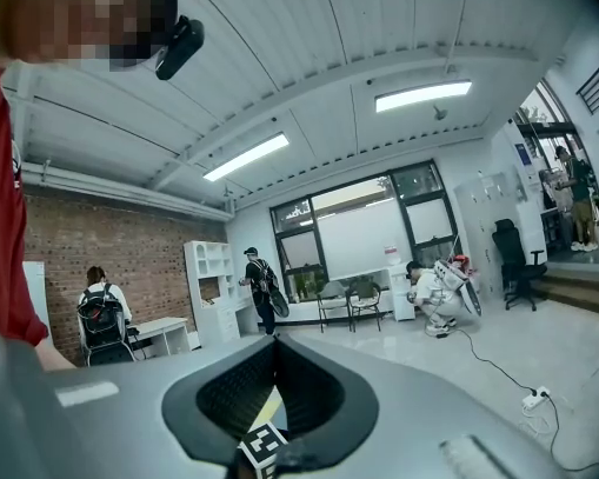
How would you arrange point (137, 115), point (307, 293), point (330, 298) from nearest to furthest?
point (137, 115), point (330, 298), point (307, 293)

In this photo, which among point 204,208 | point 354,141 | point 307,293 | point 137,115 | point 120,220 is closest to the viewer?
point 137,115

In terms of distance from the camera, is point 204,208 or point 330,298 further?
point 330,298

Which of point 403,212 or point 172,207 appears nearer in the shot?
point 172,207

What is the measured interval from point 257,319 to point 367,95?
404.5 cm

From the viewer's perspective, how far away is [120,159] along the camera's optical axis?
1.485m

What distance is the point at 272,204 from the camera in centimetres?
375.3

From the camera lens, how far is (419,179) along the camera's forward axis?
116.70 inches

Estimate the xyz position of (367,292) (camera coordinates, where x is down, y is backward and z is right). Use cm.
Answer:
(82.3, -270.3, 109.2)

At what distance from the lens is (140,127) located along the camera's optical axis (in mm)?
1256

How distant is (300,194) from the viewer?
3611mm

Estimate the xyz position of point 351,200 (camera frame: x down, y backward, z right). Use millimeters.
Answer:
(-744, -3380, 1000)

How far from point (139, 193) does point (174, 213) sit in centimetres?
91.8

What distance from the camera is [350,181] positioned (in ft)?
10.893

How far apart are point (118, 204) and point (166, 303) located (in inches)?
64.29

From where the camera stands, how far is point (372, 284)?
269.6 cm

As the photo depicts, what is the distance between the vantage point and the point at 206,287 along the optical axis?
291.7 cm

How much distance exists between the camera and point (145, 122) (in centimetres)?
123.8

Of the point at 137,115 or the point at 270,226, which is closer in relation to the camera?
the point at 137,115

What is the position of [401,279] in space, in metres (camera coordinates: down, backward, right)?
(0.565, -2.432, 1.505)

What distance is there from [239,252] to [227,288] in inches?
37.54

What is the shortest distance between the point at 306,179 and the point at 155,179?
258.7 cm

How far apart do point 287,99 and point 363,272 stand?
9.594ft
